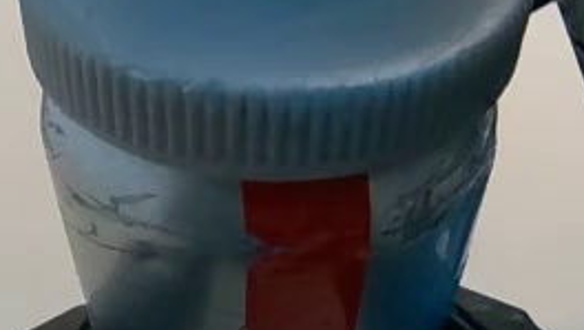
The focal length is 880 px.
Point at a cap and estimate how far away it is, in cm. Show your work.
Position in the image: (259, 7)
Opposite edges: (21, 7), (529, 7)
Span in the image = 529 - 21 = 508 px
True span ≈ 4.5 cm
Depth = focal length × true span / span in the image = 880 × 4.5 / 508 = 7.8 cm
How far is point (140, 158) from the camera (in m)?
0.075
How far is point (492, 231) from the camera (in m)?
0.371
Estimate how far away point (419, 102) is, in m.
0.069
